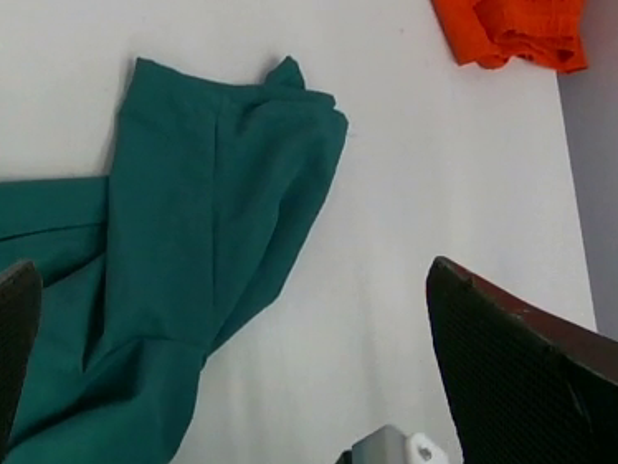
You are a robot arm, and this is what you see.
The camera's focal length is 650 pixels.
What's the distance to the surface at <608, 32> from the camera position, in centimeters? 90.8
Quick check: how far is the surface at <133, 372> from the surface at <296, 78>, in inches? 11.6
